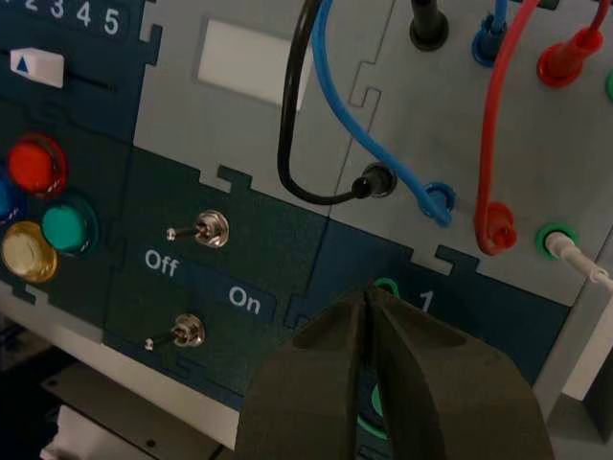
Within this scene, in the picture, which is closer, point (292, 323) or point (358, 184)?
point (358, 184)

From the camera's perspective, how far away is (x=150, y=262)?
0.20 metres

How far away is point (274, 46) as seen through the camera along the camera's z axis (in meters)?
0.16

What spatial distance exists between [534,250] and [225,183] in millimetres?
126

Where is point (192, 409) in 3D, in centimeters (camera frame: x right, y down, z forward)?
(-8.7, 13.9, 32.1)

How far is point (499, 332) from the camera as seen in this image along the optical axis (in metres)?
0.15

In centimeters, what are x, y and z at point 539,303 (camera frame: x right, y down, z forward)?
(8.6, 2.7, 14.3)

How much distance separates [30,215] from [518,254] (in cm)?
23.2

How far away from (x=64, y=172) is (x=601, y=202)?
0.752 ft

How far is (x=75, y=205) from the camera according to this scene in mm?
204

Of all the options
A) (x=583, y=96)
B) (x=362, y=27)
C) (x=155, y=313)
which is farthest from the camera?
(x=155, y=313)

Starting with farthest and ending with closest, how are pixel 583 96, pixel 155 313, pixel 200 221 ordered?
pixel 155 313, pixel 200 221, pixel 583 96

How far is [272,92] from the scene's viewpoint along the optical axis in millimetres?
164

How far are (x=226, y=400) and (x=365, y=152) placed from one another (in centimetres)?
13.6

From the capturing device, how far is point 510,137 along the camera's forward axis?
13.6 cm

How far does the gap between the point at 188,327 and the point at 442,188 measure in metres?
0.13

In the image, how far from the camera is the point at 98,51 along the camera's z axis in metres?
0.19

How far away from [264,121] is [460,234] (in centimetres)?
8.9

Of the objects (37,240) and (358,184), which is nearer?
(358,184)

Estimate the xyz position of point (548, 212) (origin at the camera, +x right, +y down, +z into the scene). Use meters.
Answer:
(0.085, -0.006, 0.136)

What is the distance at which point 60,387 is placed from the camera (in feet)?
1.62

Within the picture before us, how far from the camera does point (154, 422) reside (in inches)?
18.91

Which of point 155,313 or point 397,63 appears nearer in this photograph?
point 397,63
